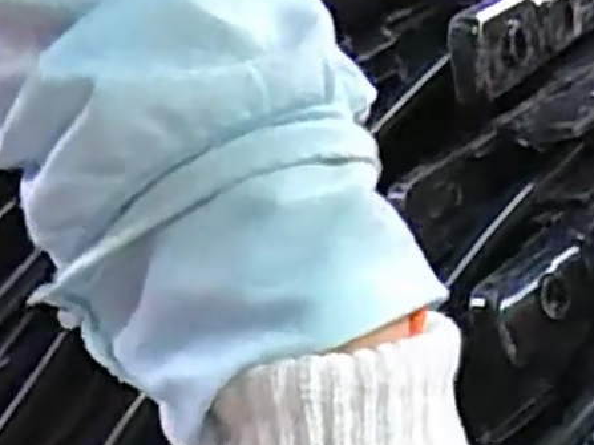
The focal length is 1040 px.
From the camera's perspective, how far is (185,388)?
0.192 metres

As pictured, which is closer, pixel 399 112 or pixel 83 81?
pixel 83 81

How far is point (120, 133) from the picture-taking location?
0.191m

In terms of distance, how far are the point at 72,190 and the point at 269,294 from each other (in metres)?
0.042

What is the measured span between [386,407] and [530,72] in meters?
0.145

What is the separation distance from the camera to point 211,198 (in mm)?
192

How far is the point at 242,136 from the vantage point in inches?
7.53

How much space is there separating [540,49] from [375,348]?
148 millimetres

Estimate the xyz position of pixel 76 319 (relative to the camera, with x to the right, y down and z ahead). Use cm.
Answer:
(-4.3, 1.9, 22.0)

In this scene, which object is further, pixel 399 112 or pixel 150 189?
pixel 399 112

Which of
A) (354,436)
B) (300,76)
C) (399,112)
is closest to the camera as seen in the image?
(354,436)

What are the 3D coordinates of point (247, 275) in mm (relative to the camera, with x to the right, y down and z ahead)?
(-8, 9, 188)

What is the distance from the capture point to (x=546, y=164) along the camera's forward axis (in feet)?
0.943

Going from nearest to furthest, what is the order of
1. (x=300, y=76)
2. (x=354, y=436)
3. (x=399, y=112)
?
(x=354, y=436) < (x=300, y=76) < (x=399, y=112)

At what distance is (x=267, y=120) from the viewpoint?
0.627 ft

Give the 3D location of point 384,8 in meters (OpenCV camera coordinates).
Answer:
(0.025, -0.061, 0.297)

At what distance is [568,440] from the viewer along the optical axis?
0.272 meters

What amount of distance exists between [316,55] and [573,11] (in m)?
0.143

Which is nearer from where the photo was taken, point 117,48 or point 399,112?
point 117,48

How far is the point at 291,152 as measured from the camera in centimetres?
19.3

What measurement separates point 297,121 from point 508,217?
11.1cm

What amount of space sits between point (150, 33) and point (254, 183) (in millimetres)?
34

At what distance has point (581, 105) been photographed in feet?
0.960
